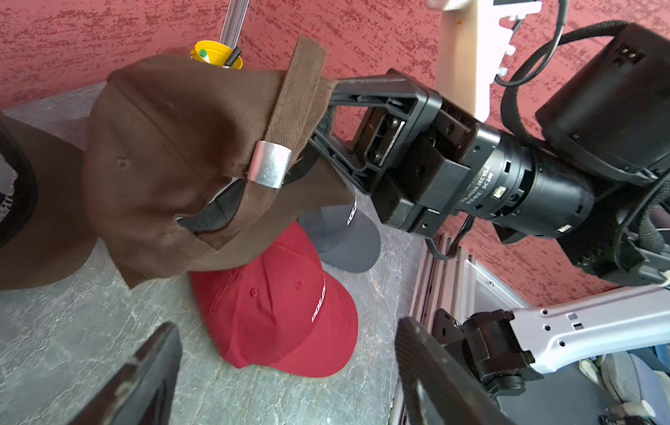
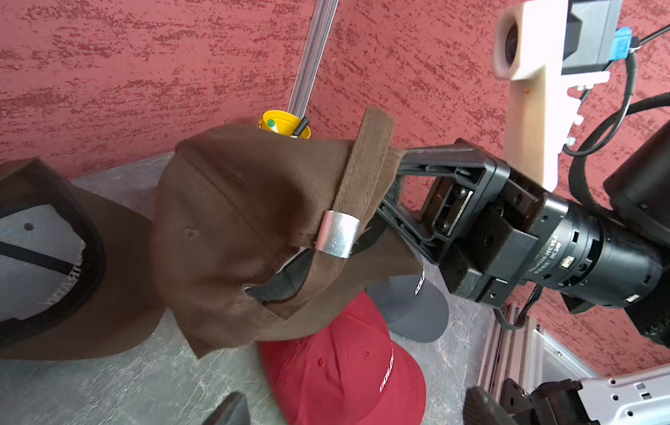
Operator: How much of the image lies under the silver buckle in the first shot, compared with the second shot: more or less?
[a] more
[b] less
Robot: [a]
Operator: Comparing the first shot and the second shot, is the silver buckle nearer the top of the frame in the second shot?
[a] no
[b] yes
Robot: [a]
